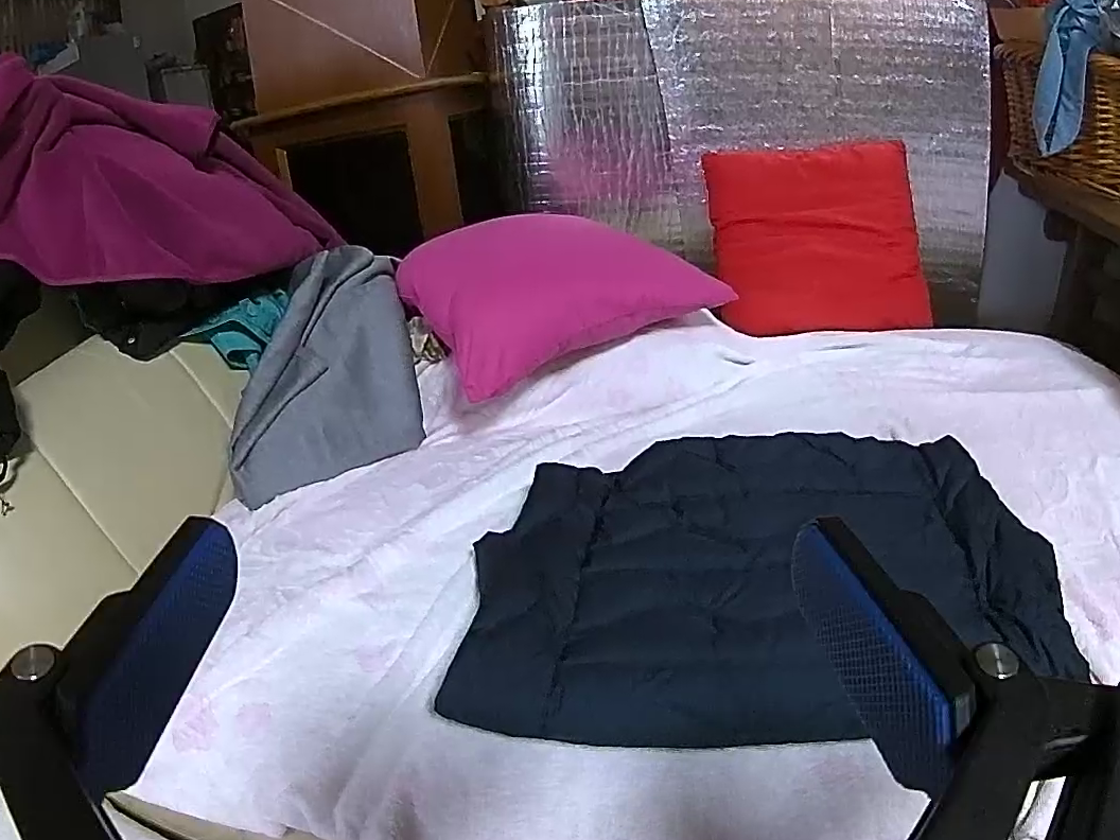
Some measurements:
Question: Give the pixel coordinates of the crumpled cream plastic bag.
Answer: Not in this picture.

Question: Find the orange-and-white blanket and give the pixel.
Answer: Not in the image.

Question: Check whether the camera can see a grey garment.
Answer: Yes.

